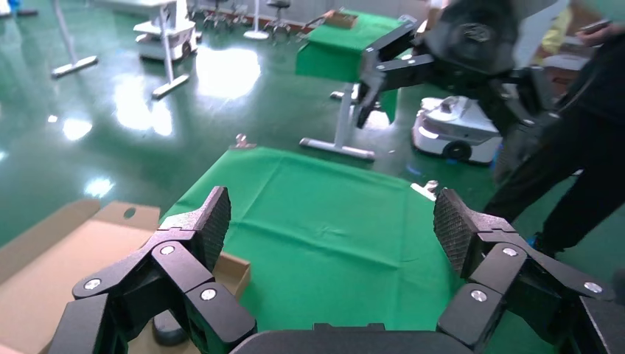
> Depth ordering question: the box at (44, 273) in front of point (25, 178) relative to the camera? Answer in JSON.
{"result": true}
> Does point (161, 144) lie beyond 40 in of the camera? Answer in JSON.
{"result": true}
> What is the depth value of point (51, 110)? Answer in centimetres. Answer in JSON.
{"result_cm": 224.7}
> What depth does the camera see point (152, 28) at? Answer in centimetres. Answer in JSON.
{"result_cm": 318.4}
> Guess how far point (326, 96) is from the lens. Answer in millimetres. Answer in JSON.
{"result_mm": 3016}
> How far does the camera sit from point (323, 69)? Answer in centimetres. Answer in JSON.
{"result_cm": 177.4}
